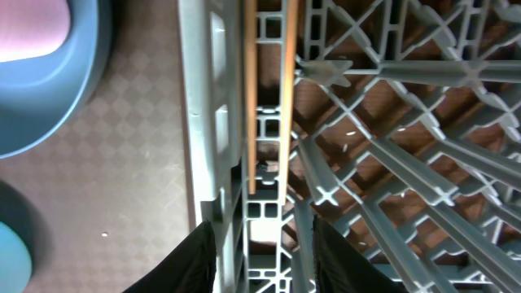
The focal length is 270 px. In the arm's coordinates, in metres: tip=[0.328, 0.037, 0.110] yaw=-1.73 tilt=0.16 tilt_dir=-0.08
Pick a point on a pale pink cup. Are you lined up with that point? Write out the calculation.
Pale pink cup: pixel (35, 19)
Going straight down, the gripper lands at: (260, 151)
Error right in the image ≈ -0.126 m
Error up in the image ≈ 0.087 m
Image right, in the arm's axes = (cos(yaw), sin(yaw)) = (cos(-1.73), sin(-1.73)) = (-0.159, -0.987)
Image up, in the arm's axes = (-sin(yaw), cos(yaw)) = (0.987, -0.159)
Move = error right × image right + error up × image up = -0.126 × (-0.159, -0.987) + 0.087 × (0.987, -0.159) = (0.106, 0.111) m
New position = tip + move = (0.328, 0.037) + (0.106, 0.111) = (0.434, 0.148) m
Distance to move = √(0.106² + 0.111²) = 0.153 m
Lined up (within 0.02 m)? 0.153 ≥ 0.02, so no
